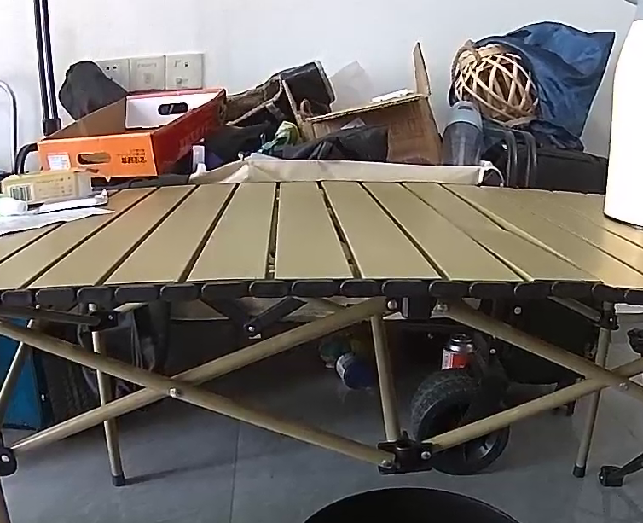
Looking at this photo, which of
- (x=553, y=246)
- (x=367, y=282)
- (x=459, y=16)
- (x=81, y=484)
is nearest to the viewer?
(x=367, y=282)

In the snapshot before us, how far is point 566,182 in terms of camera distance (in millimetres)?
1148

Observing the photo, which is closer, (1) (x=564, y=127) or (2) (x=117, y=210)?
(2) (x=117, y=210)

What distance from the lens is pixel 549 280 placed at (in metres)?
0.44

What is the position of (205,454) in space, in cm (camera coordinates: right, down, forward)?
(-21.3, 34.8, 111.2)

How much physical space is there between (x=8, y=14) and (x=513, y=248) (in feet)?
4.55

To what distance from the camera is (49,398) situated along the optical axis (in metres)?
1.15

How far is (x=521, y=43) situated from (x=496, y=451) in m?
0.88

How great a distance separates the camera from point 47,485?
1.00 meters

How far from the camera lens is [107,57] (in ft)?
4.65

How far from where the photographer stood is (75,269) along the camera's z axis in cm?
47.2

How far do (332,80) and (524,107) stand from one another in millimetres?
418

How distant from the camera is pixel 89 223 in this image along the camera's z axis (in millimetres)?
670

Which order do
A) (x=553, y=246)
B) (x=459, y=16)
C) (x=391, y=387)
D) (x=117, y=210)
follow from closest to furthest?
1. (x=553, y=246)
2. (x=391, y=387)
3. (x=117, y=210)
4. (x=459, y=16)

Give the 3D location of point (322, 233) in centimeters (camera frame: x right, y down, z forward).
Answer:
(0.1, -2.6, 58.4)

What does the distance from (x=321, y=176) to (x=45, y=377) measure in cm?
65.2

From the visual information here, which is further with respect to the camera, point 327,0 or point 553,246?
point 327,0

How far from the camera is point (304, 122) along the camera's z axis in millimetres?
1162

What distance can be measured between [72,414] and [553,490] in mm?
890

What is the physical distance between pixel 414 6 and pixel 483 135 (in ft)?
1.64

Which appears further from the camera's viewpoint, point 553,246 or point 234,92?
point 234,92

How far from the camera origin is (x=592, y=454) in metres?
1.11

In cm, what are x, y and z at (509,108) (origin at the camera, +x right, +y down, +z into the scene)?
(40.6, -34.3, 132.8)
